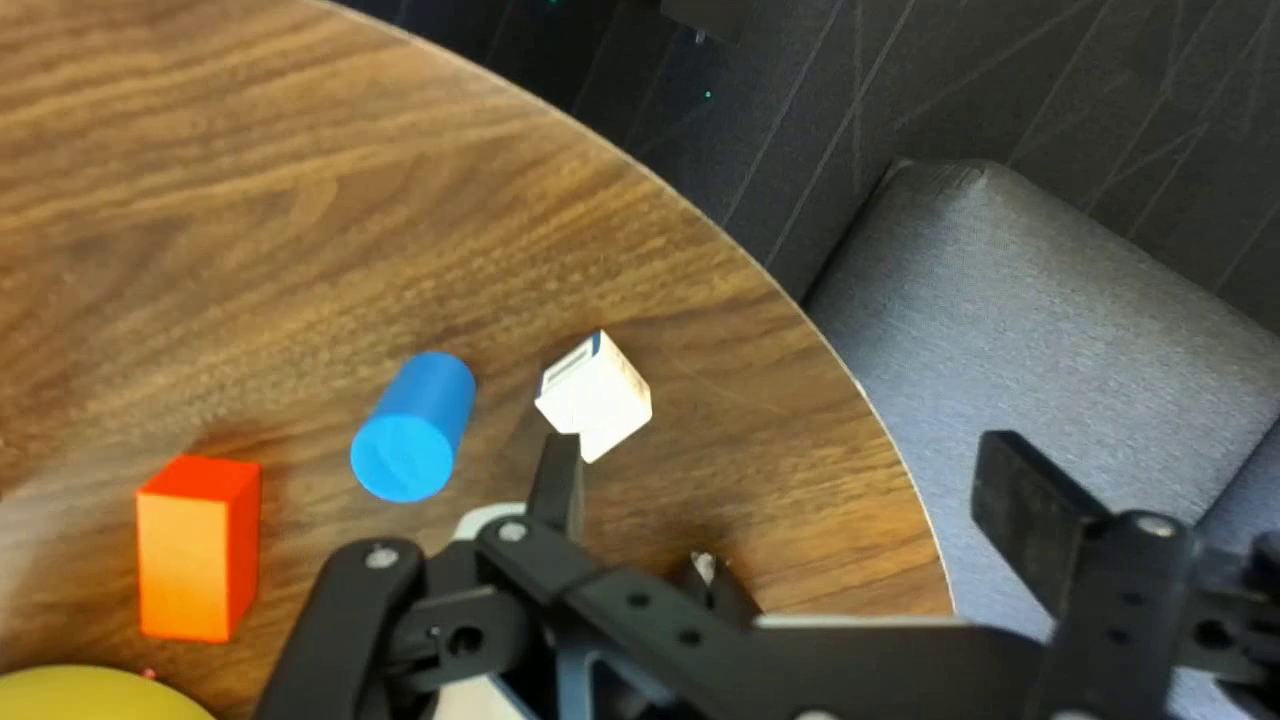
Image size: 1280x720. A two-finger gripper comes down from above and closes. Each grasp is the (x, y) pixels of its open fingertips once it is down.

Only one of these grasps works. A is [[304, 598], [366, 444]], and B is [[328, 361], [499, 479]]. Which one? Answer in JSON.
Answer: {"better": "B", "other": "finger_hits_object"}

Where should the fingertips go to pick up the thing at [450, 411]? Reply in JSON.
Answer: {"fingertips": [[347, 385], [493, 447]]}

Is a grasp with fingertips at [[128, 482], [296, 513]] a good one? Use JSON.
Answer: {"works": true}

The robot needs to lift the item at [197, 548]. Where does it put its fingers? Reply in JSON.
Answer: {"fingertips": [[115, 526], [310, 536]]}

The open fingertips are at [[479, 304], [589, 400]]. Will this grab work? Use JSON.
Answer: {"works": false, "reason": "finger_hits_object"}

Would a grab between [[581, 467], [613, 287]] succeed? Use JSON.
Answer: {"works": true}

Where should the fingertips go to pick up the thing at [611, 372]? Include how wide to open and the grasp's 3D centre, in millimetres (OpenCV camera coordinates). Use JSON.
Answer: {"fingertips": [[542, 425], [649, 339]], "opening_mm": 52, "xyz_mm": [-18, 7, 272]}

